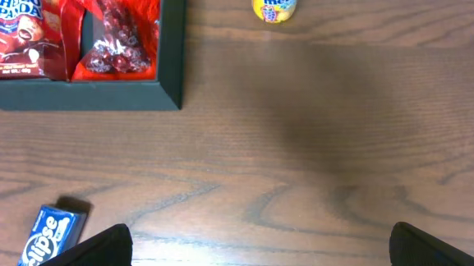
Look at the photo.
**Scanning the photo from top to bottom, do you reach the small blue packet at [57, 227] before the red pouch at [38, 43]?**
No.

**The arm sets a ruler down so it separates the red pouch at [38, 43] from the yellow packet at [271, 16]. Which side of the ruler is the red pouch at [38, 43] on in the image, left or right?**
Left.

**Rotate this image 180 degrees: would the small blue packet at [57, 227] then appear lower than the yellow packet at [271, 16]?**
No.

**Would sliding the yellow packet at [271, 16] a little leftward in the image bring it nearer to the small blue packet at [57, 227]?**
Yes.

